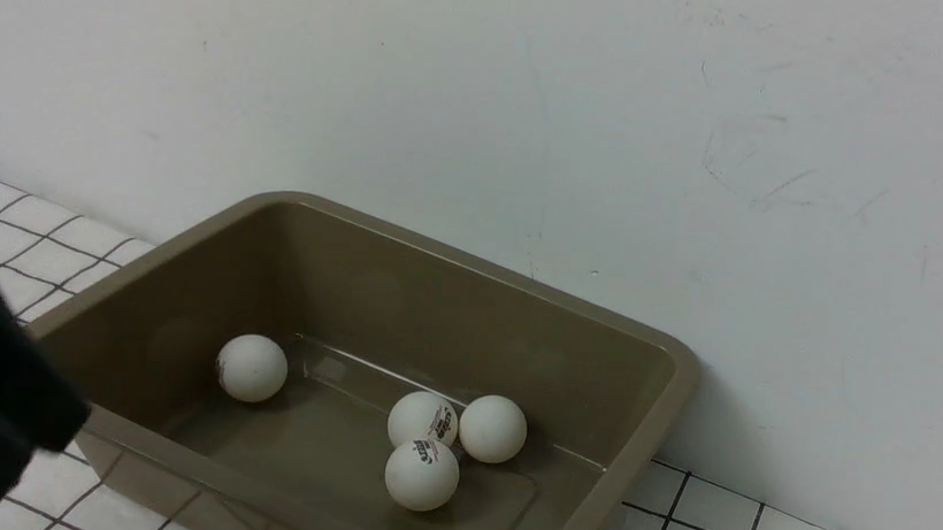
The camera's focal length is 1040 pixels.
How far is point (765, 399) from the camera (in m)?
0.584
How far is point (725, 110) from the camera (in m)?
0.502
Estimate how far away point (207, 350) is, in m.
0.619
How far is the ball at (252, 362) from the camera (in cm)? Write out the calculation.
True size ≈ 4.0 cm
Endpoints: (252, 335), (252, 401)
Size in pixels = 401 − 335 = 66 px
Depth = focal length × true size ÷ size in pixels = 1040 × 4.0 ÷ 66 = 63.0 cm
